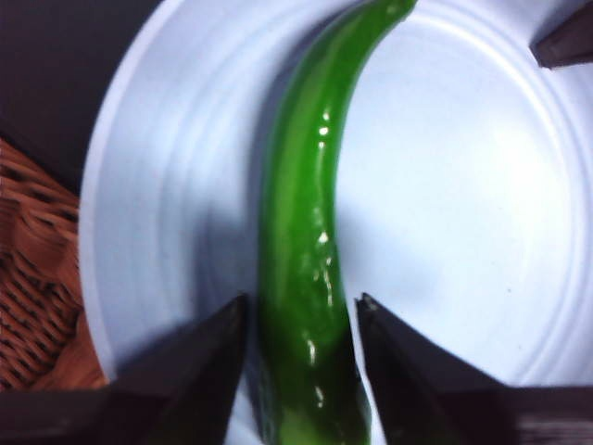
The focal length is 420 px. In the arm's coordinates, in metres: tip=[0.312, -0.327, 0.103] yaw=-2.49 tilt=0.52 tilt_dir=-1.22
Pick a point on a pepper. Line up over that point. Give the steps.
Pepper: at (313, 399)
Going straight down, the gripper lands at: (303, 308)
Error right in the picture ≈ 0.001 m
Error up in the picture ≈ -0.023 m
Picture right, in the arm's axes = (cos(yaw), sin(yaw)) = (cos(-2.49), sin(-2.49)) = (-0.795, -0.606)
Picture up, in the arm's axes = (-sin(yaw), cos(yaw)) = (0.606, -0.795)
Move = error right × picture right + error up × picture up = 0.001 × (-0.795, -0.606) + (-0.023) × (0.606, -0.795) = (-0.015, 0.018) m
Goal = tip + move = (0.312, -0.327) + (-0.015, 0.018) = (0.297, -0.309) m
Length of the move = √((-0.015)² + 0.018²) = 0.023 m
Lined up to begin with (within 0.02 m)? 0.023 ≥ 0.02, so no
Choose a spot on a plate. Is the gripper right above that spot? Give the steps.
Plate: at (464, 204)
Going straight down, the gripper lands at: (303, 308)
Error right in the picture ≈ 0.070 m
Error up in the picture ≈ 0.039 m
Picture right, in the arm's axes = (cos(yaw), sin(yaw)) = (cos(-2.49), sin(-2.49)) = (-0.795, -0.606)
Picture up, in the arm's axes = (-sin(yaw), cos(yaw)) = (0.606, -0.795)
Move = error right × picture right + error up × picture up = 0.070 × (-0.795, -0.606) + 0.039 × (0.606, -0.795) = (-0.032, -0.073) m
Goal = tip + move = (0.312, -0.327) + (-0.032, -0.073) = (0.280, -0.400) m
Length of the move = √((-0.032)² + (-0.073)²) = 0.080 m
Lined up (within 0.02 m)? 0.080 ≥ 0.02, so no
